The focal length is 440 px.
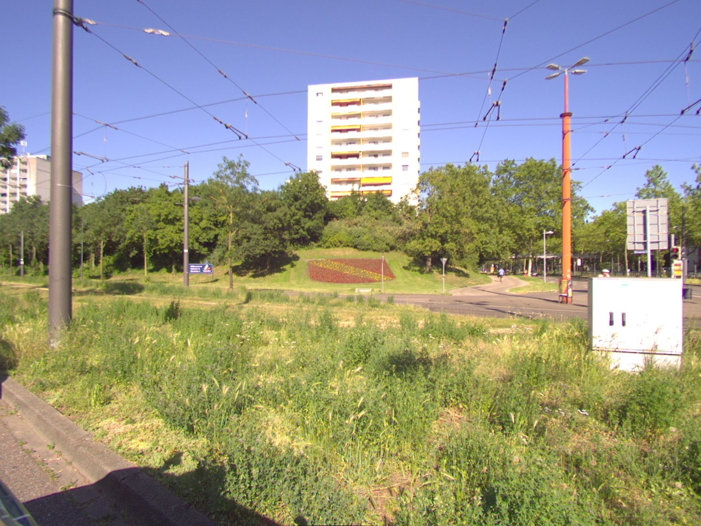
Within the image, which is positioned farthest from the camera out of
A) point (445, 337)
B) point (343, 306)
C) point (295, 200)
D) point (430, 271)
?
point (295, 200)

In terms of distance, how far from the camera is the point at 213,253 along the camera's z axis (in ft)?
182

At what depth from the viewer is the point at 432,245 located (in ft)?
145

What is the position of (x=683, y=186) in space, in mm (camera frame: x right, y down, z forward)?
(35039, -7847, 47569)

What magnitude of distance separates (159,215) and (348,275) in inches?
940

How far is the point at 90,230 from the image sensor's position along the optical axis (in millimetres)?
36899

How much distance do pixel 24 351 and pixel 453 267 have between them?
54.0 m

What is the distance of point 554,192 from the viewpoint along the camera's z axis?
2880 inches

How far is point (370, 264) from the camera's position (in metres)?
49.9

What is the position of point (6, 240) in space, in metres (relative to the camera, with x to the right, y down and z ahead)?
(-45.06, -2.83, 55.45)

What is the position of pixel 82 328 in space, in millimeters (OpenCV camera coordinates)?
(-4909, 1164, 7824)

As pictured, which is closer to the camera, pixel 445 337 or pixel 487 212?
pixel 445 337

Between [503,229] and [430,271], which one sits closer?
[430,271]

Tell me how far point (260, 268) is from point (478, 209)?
40.1 m

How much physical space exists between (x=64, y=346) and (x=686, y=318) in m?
9.04

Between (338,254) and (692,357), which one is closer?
(692,357)

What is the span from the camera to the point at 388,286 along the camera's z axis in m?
41.6

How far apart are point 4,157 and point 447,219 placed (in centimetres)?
3893

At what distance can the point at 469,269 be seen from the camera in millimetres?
60200

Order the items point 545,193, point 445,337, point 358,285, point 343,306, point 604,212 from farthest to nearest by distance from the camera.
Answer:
point 545,193, point 604,212, point 358,285, point 343,306, point 445,337

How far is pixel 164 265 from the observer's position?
60.0 metres

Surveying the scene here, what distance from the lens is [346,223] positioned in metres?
57.5

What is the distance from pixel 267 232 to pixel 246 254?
4.09m
